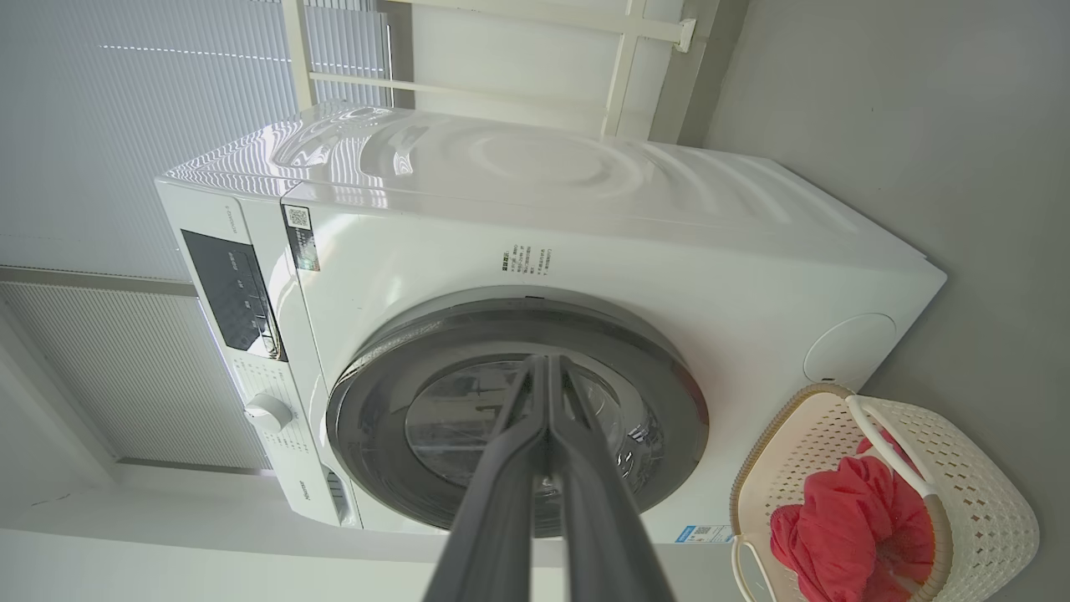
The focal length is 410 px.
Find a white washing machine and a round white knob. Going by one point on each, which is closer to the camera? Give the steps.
White washing machine: pixel (421, 245), depth ≈ 39.0 cm
Round white knob: pixel (269, 415), depth ≈ 51.9 cm
Depths: 39.0 < 51.9
Closer: white washing machine
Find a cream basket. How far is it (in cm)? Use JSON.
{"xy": [986, 529], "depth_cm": 31.0}
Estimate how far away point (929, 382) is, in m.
0.464
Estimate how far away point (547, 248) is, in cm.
39.7
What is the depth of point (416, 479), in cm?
55.3
